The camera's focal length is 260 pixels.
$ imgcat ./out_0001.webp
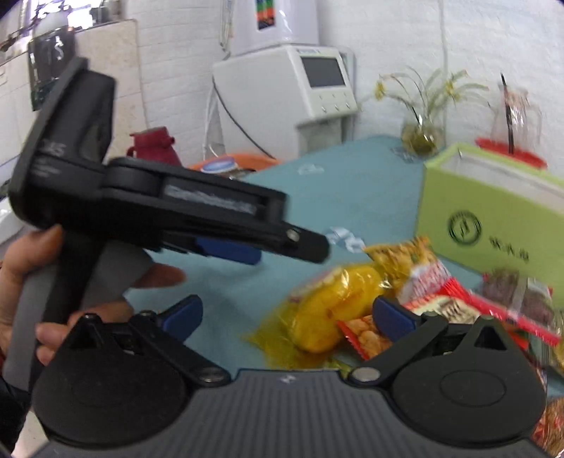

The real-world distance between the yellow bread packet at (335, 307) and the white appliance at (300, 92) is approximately sixty centimetres.
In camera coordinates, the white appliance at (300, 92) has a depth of sixty centimetres.
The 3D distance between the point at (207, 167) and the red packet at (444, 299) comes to seventy-five centimetres.
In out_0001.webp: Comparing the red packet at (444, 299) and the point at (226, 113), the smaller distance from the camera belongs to the red packet at (444, 299).
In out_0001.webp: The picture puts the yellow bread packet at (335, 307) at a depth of fifteen centimetres.
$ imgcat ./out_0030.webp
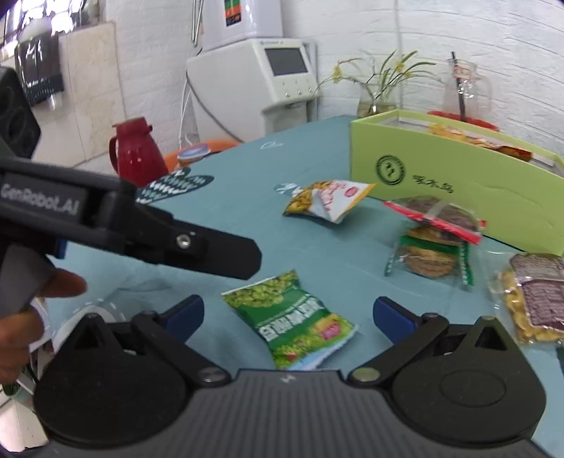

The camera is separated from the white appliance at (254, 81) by sixty-seven centimetres.
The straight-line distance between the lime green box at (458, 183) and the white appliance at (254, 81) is sixty-five centimetres.
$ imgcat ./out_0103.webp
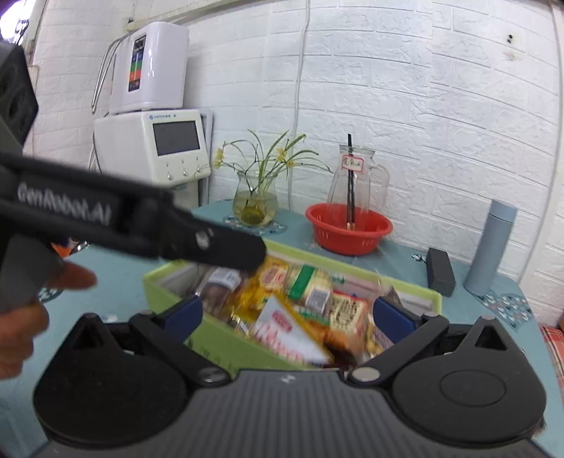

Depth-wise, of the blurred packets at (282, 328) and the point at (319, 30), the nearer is the blurred packets at (282, 328).
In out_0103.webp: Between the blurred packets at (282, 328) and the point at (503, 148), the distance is fifty-nine centimetres.
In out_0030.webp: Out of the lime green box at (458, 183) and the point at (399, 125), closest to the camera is the lime green box at (458, 183).
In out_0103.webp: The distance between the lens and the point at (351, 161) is fifty centimetres.
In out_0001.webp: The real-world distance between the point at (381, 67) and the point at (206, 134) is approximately seventy-one centimetres.
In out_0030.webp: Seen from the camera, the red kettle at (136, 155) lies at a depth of fifty-two centimetres.
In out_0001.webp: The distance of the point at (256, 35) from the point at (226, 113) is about thirty-two centimetres.
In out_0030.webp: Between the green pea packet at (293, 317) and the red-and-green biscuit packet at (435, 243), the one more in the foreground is the green pea packet.
